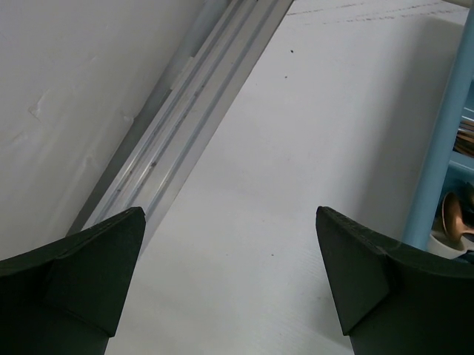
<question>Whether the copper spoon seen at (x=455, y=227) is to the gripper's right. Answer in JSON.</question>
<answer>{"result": true}</answer>
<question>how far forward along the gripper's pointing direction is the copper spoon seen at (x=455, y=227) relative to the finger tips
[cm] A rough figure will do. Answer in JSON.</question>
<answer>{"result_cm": 6}</answer>
